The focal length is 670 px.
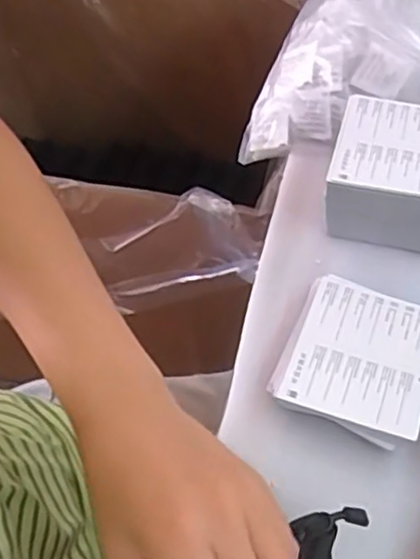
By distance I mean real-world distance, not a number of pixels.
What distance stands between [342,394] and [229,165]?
3.408ft

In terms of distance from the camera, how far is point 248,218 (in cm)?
75.9

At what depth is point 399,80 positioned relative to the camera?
525mm

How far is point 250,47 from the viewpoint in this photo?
1.16m

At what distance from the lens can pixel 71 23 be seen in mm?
1258

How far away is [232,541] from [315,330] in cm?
19.0

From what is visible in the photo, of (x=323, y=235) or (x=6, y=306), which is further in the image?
(x=323, y=235)

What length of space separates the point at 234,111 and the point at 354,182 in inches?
33.71

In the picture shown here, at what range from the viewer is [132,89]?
1332mm

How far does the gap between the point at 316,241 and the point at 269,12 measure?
0.69 m

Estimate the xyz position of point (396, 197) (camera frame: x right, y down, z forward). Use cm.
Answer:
(13.5, -5.9, 46.6)

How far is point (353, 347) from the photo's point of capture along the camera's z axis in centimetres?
42.8

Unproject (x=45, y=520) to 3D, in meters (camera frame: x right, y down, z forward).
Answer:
(-0.090, 0.137, 0.397)

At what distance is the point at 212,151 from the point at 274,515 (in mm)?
1151

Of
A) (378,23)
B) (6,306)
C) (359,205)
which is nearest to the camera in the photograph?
(6,306)

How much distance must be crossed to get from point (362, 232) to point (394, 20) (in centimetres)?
18.2

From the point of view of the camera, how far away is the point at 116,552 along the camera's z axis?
304 millimetres

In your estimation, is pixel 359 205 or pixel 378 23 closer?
pixel 359 205

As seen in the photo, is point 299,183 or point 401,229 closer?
point 401,229

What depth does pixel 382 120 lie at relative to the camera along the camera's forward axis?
0.52 metres

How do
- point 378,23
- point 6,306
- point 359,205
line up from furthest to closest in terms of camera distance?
point 378,23, point 359,205, point 6,306

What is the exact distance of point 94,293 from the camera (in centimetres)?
37.0

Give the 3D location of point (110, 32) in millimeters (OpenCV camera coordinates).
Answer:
(-166, -434, 1239)
